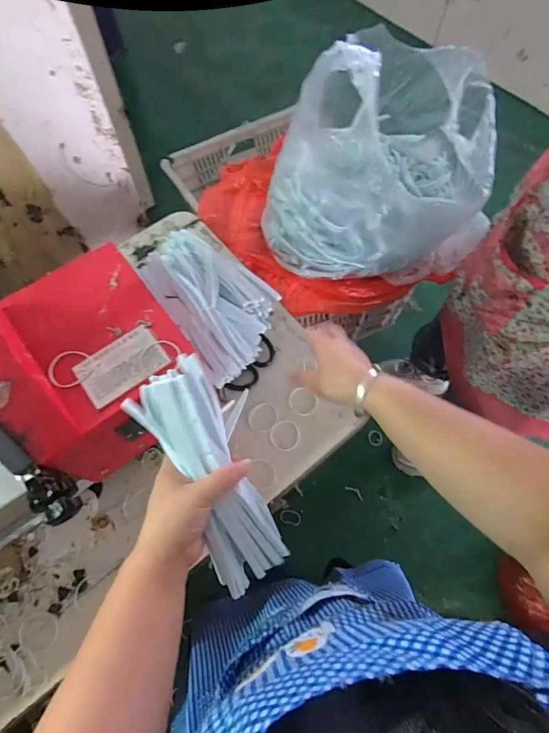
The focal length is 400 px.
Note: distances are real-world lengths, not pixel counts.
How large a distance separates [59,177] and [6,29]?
224 mm

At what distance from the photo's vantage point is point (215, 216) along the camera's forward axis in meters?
0.831

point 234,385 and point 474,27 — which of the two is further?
point 474,27

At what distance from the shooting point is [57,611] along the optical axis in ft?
1.731

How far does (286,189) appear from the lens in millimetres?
664

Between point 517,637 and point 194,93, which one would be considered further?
point 194,93

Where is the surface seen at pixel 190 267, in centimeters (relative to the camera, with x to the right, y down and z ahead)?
(-13.0, -15.2, 62.3)

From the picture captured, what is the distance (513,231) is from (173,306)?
54.3cm

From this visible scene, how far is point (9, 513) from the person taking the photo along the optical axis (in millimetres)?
430

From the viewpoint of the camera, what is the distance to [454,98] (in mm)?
649

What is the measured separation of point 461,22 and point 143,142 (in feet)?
5.062

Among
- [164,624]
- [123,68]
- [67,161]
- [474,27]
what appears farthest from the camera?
[123,68]

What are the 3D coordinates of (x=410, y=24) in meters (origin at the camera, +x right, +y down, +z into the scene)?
(0.620, -1.553, 1.837)

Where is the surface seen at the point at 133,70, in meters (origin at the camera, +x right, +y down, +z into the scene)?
(-0.659, -1.386, 1.895)

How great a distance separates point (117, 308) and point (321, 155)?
362mm

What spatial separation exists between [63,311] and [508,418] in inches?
30.42

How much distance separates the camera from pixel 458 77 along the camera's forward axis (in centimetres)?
63.6

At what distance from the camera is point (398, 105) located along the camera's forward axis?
0.730 meters

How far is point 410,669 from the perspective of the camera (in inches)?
7.05

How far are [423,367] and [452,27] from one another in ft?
5.204

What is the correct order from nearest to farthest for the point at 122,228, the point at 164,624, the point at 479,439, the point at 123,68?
the point at 164,624 → the point at 479,439 → the point at 122,228 → the point at 123,68

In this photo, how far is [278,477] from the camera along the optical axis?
59.5cm

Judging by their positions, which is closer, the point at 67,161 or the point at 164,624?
the point at 164,624
